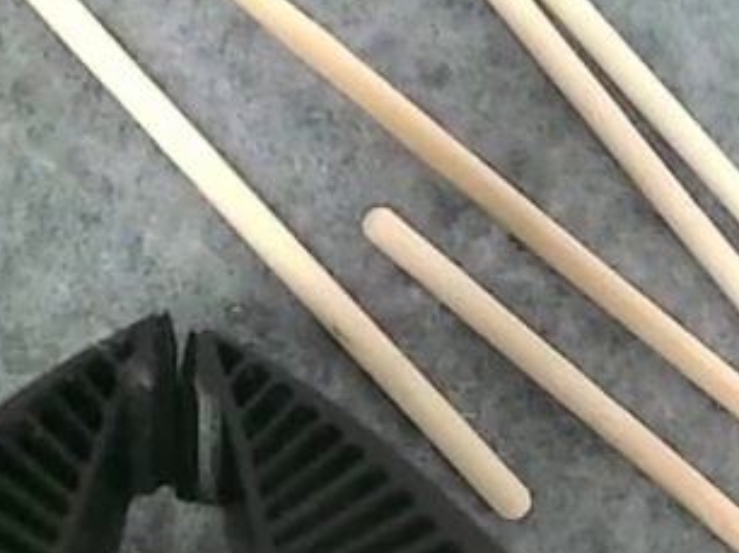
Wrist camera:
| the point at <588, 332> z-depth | 180 millimeters |
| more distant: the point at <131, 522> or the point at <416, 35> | the point at <416, 35> |
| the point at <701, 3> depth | 196 millimeters |
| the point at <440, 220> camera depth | 173 millimeters |
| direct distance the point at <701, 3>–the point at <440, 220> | 65 millimeters |
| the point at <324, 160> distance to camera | 168 millimeters |
